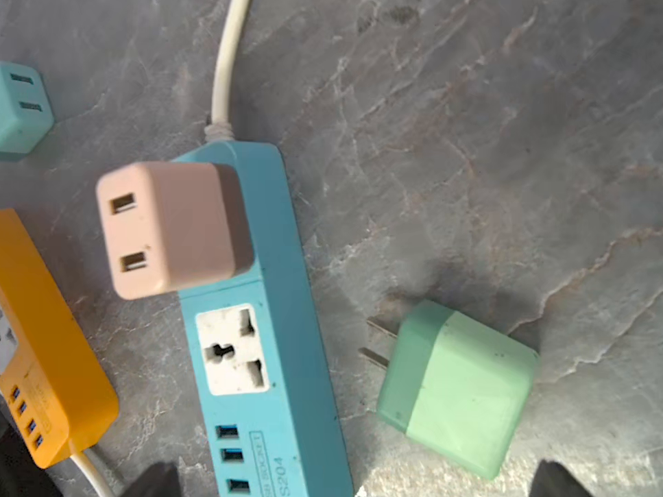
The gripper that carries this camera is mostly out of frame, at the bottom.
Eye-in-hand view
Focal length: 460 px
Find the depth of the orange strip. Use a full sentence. The estimated depth of the orange strip from the camera is 277 millimeters.
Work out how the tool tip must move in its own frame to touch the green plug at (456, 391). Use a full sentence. It's 36 millimeters to the right, 26 millimeters down and 51 millimeters forward.
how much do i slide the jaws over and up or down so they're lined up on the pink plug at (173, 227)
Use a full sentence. To face the pink plug at (173, 227) head-on, the hand should translate 56 millimeters to the left and 20 millimeters up.
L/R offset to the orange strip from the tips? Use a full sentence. Taken left-right from the claw, the orange strip is located 194 millimeters to the left.
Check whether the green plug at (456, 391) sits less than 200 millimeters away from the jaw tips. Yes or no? Yes.
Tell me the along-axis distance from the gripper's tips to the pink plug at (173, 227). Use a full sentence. The fingertips would draw level with the pink plug at (173, 227) after a forward move of 73 millimeters.
